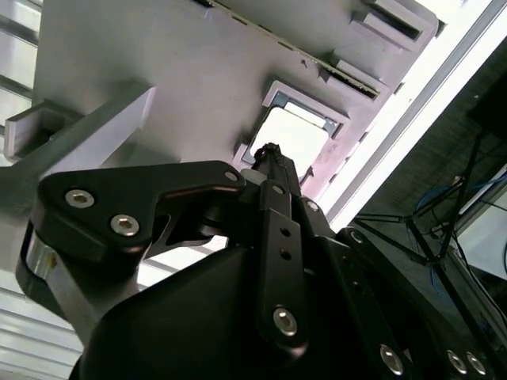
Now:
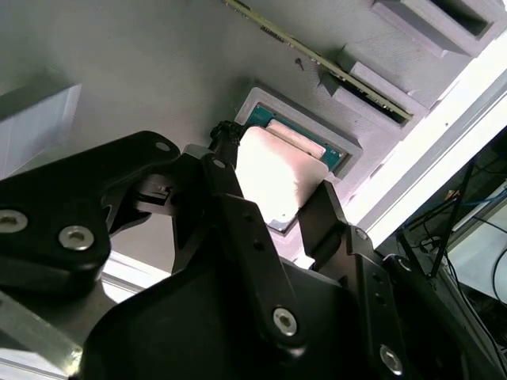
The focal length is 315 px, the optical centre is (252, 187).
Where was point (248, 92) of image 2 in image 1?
[271, 84]
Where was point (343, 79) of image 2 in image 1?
[332, 71]
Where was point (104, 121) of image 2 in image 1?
[171, 111]
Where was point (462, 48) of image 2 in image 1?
[406, 48]
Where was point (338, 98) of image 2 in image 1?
[330, 84]
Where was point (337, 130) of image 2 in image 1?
[332, 107]
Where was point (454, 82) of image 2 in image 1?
[411, 70]
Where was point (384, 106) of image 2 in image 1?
[360, 87]
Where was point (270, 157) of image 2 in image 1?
[287, 128]
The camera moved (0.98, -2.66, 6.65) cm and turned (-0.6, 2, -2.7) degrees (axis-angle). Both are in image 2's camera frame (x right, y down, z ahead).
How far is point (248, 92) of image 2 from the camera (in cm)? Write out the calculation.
Match in image 1: (271, 84)
Lens distortion: small
Corrected for the turn = (271, 84) rotated by (0.6, -2, 2.7) degrees = (265, 81)
Disparity in x = 265 - 248 = 17 px
Pixels from centre = 265 - 252 = 13 px
Depth = (focal length · move right - pixels from centre · move ahead) / disparity = (315 · 0.98 - 13 · 6.65) / 17 = (308.7 - 86.45) / 17 = 222.25 / 17 = 13.1 cm
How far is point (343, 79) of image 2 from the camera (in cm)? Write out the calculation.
Match in image 1: (332, 71)
Lens distortion: small
Corrected for the turn = (332, 71) rotated by (0.6, -2, 2.7) degrees = (326, 72)
Disparity in x = 326 - 343 = -17 px
Pixels from centre = 326 - 252 = 74 px
Depth = (focal length · move right - pixels from centre · move ahead) / disparity = (315 · 0.98 - 74 · 6.65) / (-17) = (308.7 - 492.1) / (-17) = -183.4 / (-17) = 10.8 cm
